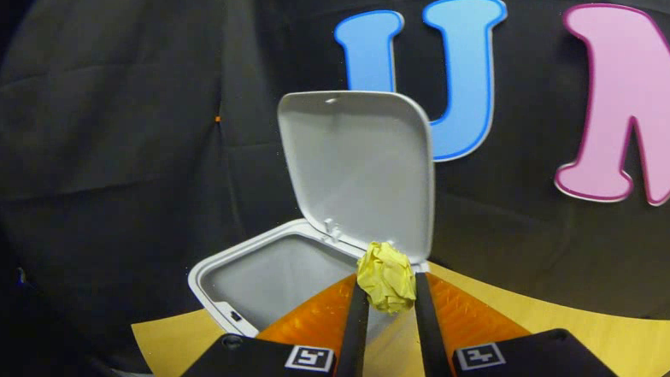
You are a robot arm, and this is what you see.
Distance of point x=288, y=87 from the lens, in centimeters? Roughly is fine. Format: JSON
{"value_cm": 69}

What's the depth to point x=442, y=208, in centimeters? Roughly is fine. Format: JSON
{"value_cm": 50}

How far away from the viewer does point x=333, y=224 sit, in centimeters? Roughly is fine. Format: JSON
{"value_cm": 37}

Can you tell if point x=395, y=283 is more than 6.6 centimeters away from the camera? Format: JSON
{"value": true}

